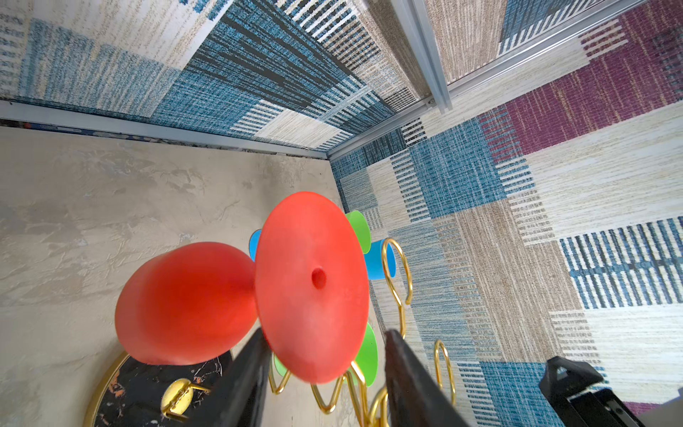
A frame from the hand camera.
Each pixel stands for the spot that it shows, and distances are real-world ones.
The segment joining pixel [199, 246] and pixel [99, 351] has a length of 22.6 centimeters.
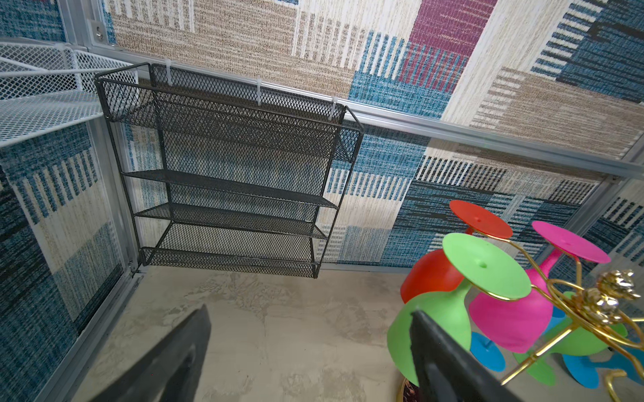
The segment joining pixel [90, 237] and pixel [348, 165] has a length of 52.3 centimeters.
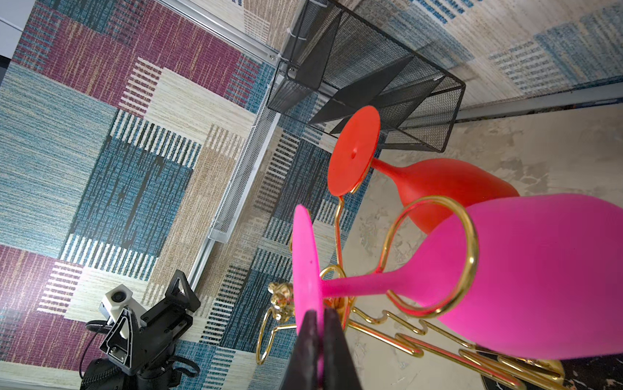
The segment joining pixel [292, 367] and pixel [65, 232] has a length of 86.5 centimeters.
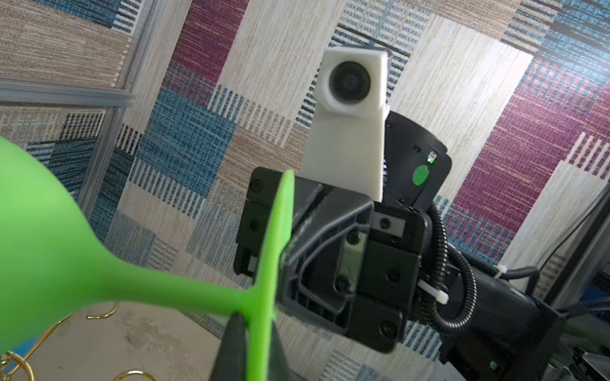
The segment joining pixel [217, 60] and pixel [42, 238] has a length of 72.6 centimeters.
